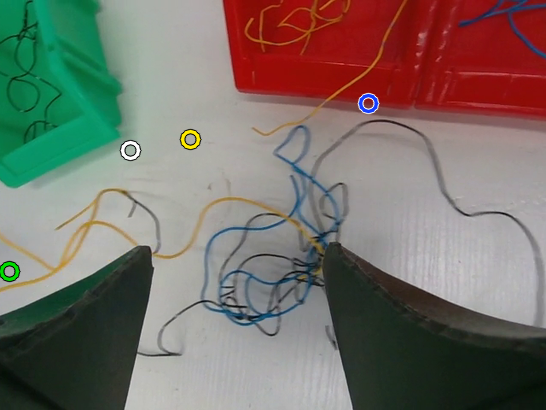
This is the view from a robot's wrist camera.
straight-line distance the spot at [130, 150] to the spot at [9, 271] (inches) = 6.8
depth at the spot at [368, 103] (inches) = 9.7
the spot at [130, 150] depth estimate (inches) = 12.4
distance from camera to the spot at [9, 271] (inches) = 13.2
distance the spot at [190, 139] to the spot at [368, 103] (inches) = 5.6
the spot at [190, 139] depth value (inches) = 11.9
